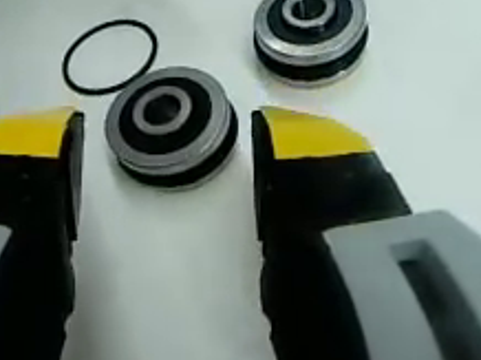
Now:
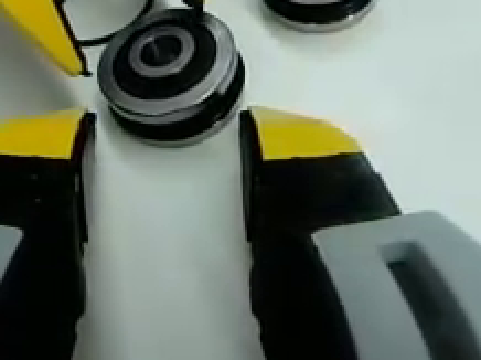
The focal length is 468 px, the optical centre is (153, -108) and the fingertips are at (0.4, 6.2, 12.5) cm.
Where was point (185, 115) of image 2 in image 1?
[184, 167]
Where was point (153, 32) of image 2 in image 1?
[154, 90]
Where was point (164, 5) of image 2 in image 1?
[164, 62]
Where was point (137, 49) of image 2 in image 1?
[140, 107]
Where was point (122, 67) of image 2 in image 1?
[127, 123]
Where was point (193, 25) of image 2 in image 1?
[190, 84]
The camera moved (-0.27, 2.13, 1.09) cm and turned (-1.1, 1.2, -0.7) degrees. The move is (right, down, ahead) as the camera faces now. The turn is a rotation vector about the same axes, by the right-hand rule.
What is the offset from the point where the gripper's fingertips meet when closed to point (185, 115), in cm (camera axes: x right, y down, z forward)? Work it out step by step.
Match in image 1: (184, 167)
Lens distortion: too large to triangulate
Depth ≈ 11.8 cm
Right of the camera ≈ 0.9 cm
Down from the camera ≈ 6.1 cm
From the fingertips = (right, down, depth) − fingertips = (0.9, 6.1, 11.8) − (0.4, 6.2, 12.5) = (0.5, -0.1, -0.7) cm
Between the fingers? yes
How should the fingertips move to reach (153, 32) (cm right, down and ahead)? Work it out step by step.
Match in image 1: (154, 90)
Lens distortion: too large to triangulate
Depth ≈ 14.1 cm
Right of the camera = (x − centre x) × depth ÷ focal length = (153 − 153) × 14.1 ÷ 468 = 0.0 cm
Down from the camera = (y − centre y) × depth ÷ focal length = (32 − (-108)) × 14.1 ÷ 468 = 4.2 cm
From the fingertips = (right, down, depth) − fingertips = (0.0, 4.2, 14.1) − (0.4, 6.2, 12.5) = (-0.4, -2.0, 1.6) cm
Between the fingers? no
